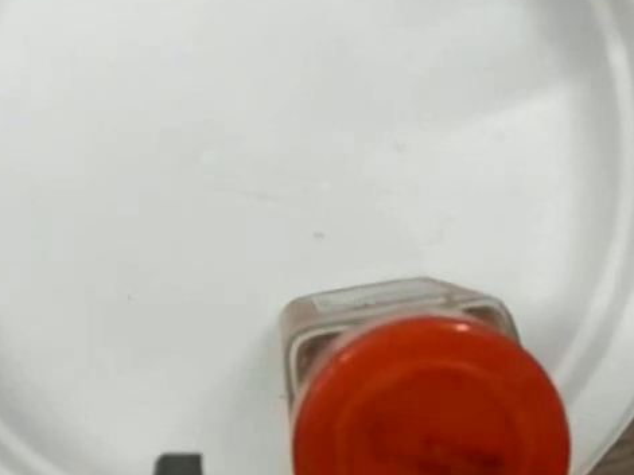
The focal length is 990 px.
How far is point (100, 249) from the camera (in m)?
0.256
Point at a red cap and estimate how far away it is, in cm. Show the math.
Pixel: (431, 452)
Endpoints: (292, 452), (568, 452)
Span in pixels = 568 - 292 = 276 px
Physical span ≈ 4.3 cm
Distance from the camera = focal length * physical span / span in pixels = 990 * 4.3 / 276 = 15.4 cm
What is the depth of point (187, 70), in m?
0.250
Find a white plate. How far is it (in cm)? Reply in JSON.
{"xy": [247, 104], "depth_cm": 25.1}
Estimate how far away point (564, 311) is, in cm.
25.0
